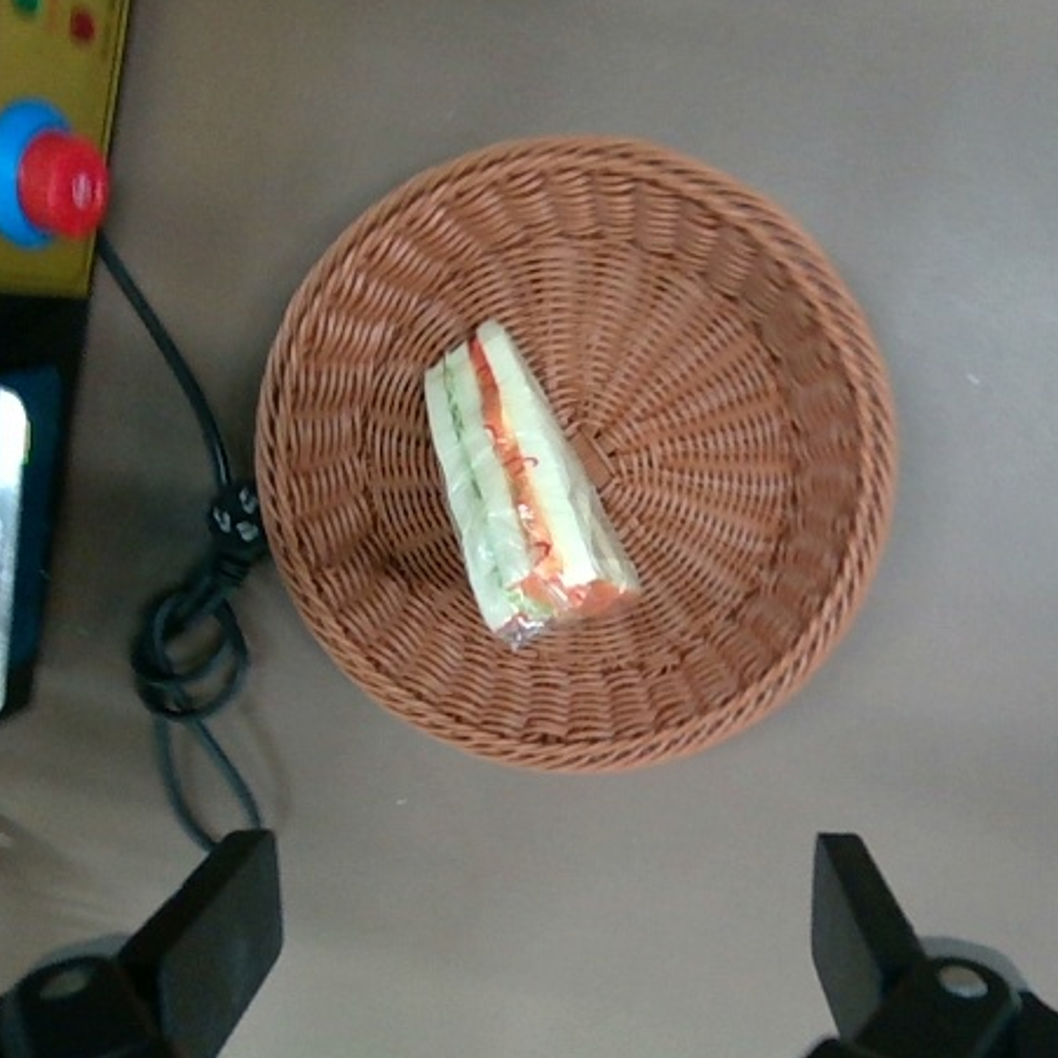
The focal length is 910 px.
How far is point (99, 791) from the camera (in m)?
0.527
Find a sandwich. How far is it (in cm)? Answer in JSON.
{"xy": [517, 507], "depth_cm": 37.3}
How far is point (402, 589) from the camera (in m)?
0.475
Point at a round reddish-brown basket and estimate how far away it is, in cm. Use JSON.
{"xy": [780, 331], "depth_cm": 42.9}
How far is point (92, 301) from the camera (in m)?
0.460
